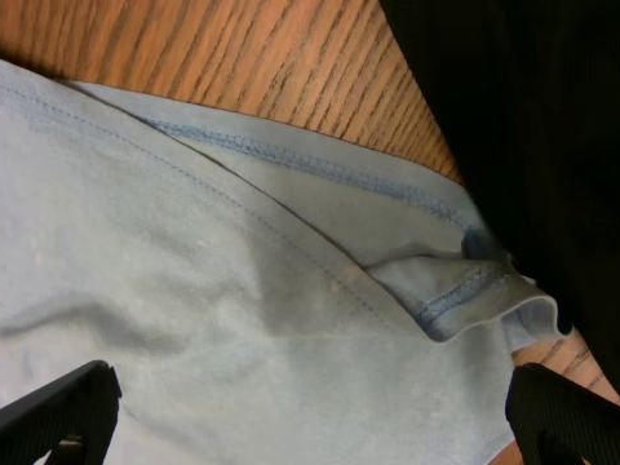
Query: Which way should the grey cloth seen at (x=177, y=239) slide to reach the nearer side edge of the photo, left or right?
Result: Left
Query: If an object sitting exactly at the photo's centre swapped places with the black garment seen at (x=576, y=85), which way would that object move, right or left?
Result: Right
Query: If only the left half of the picture were blacked out, would the black garment seen at (x=576, y=85) be mostly blacked out too?
Result: No
